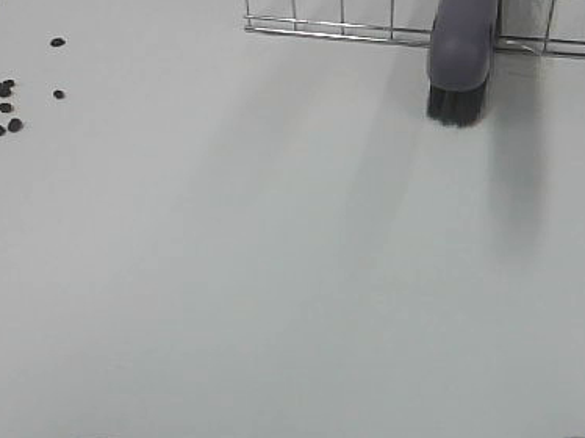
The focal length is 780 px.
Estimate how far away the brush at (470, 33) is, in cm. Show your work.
Real size ~ 2.8 cm
Edge pixels: (431, 28), (493, 37)
Apparent size = sqrt((493 - 431)**2 + (37 - 28)**2) = 63 px
Distance = focal length * real size / apparent size = 780 * 2.8 / 63 = 34.7 cm
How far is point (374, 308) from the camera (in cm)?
42.5
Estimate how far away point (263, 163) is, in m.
0.502
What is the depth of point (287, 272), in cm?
44.4
